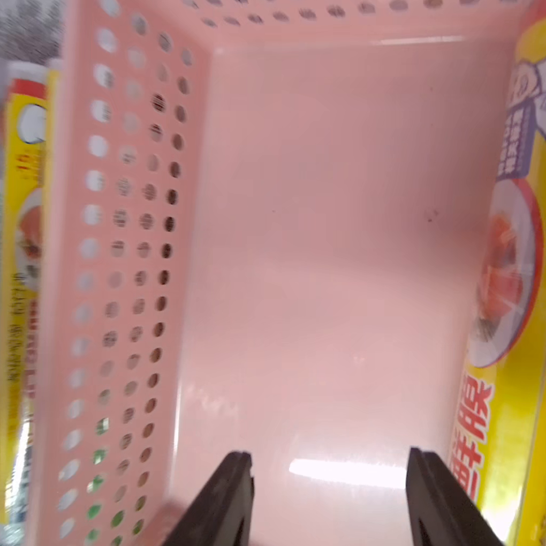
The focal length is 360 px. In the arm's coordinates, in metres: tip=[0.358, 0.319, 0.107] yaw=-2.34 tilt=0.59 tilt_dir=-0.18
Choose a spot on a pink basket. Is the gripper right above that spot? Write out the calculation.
Pink basket: at (270, 189)
Where the gripper would land: (396, 378)
Error right in the image ~ -0.075 m
Error up in the image ~ 0.099 m
Image right, in the arm's axes = (cos(yaw), sin(yaw)) = (cos(-2.34), sin(-2.34)) = (-0.696, -0.718)
Image up, in the arm's axes = (-sin(yaw), cos(yaw)) = (0.718, -0.696)
Move = error right * image right + error up * image up = -0.075 * (-0.696, -0.718) + 0.099 * (0.718, -0.696) = (0.123, -0.015) m
Target = tip + move = (0.358, 0.319) + (0.123, -0.015) = (0.481, 0.304) m
Distance to move = sqrt(0.123**2 + (-0.015)**2) = 0.124 m
Lined up (within 0.02 m)? 0.124 >= 0.02, so no
